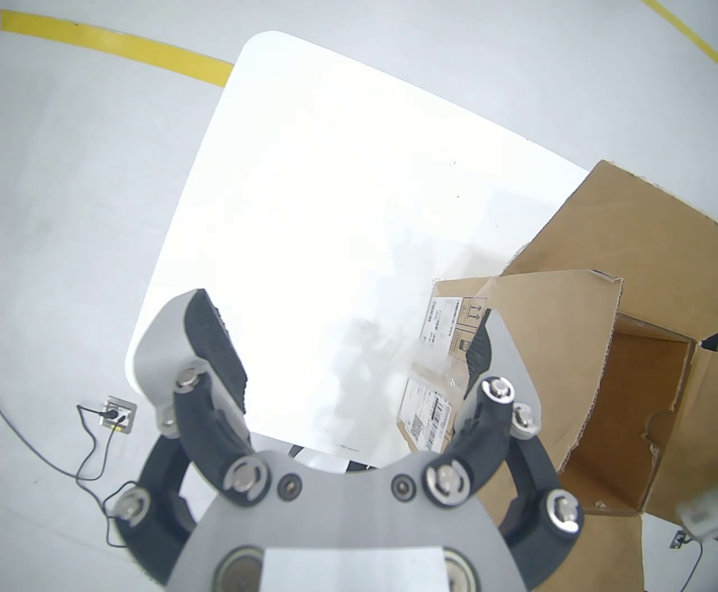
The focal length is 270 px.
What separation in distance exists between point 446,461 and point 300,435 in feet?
1.330

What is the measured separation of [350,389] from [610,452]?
39.1 centimetres

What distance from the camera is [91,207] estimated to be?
933mm

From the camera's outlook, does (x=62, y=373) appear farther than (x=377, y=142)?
Yes

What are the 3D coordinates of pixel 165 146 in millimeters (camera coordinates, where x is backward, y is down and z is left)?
(-962, -567, 687)

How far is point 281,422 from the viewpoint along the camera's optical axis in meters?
0.409

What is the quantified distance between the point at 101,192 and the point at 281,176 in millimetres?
999

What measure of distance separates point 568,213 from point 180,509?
297mm

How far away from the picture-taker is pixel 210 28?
0.948 meters

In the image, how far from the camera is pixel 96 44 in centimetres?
92.2

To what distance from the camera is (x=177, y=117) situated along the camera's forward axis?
0.965 metres

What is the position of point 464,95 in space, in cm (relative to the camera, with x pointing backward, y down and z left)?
(-104.5, -82.2, -46.8)

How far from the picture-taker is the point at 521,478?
0.074 m

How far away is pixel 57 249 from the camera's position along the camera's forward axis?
921mm

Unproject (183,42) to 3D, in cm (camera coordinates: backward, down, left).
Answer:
(-94.1, -97.8, 63.5)

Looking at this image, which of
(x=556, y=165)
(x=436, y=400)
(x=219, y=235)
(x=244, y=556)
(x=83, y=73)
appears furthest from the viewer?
(x=83, y=73)

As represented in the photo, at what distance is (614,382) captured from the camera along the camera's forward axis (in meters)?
0.380

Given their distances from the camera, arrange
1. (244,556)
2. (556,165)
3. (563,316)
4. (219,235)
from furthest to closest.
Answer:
(556,165) > (219,235) > (563,316) > (244,556)

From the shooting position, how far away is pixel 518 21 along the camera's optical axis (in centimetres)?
106.6

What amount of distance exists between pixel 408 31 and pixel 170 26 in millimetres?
939

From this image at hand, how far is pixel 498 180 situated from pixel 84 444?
5.056 feet

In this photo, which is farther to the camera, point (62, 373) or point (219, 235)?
point (62, 373)

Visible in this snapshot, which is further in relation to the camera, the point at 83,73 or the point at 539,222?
the point at 83,73
